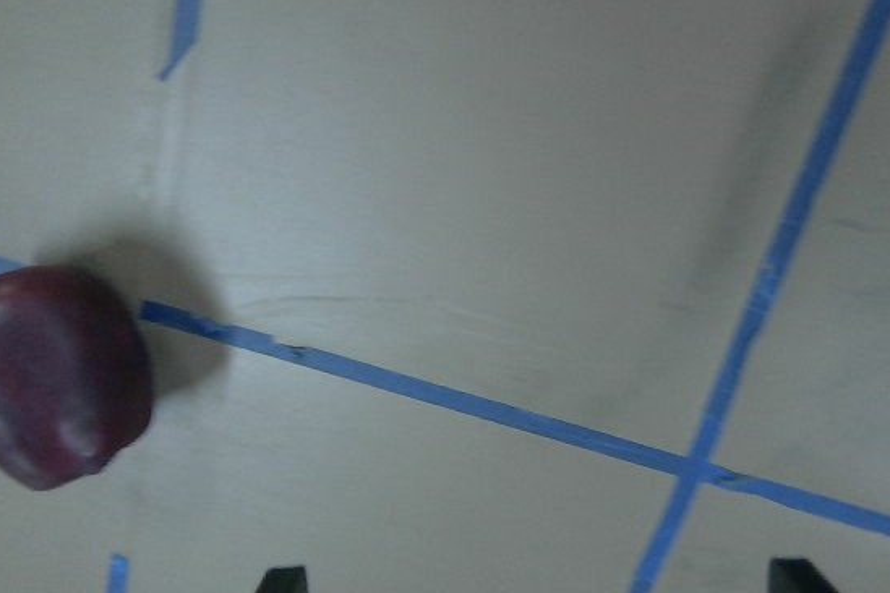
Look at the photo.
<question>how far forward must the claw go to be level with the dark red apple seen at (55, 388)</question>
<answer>Still 12.9 cm.</answer>
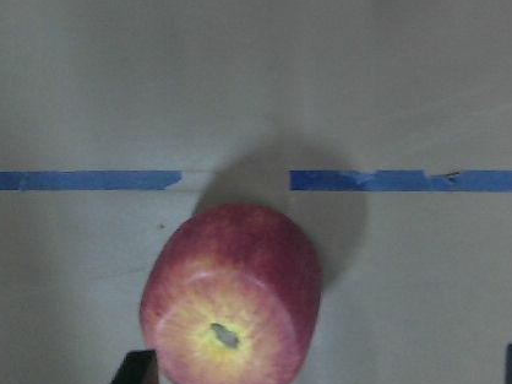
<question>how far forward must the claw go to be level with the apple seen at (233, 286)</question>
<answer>Still 5.3 cm.</answer>
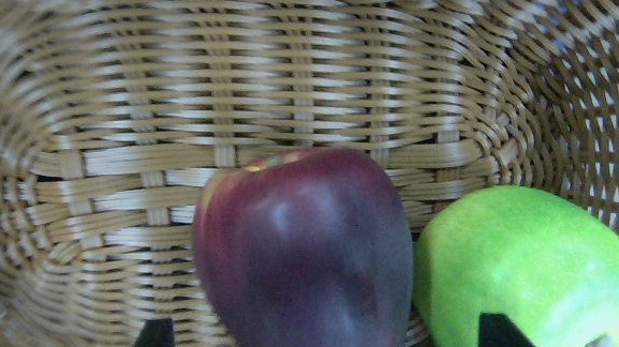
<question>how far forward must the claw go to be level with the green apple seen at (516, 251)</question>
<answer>Still 1.8 cm.</answer>
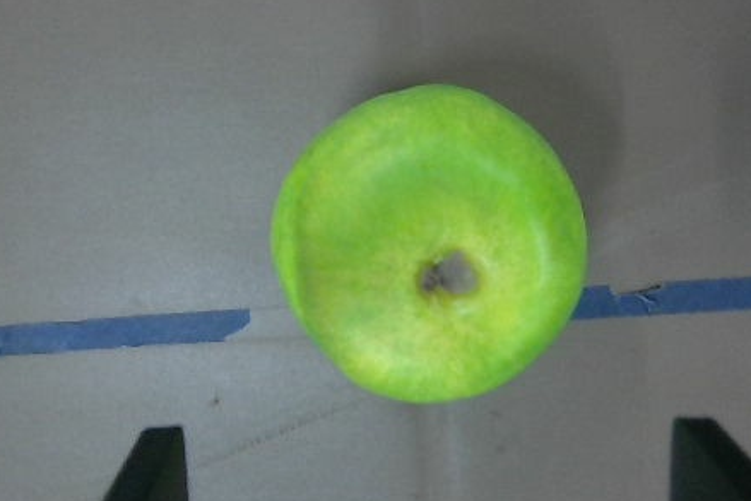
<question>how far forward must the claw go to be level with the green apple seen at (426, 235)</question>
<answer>Still 2.8 cm.</answer>
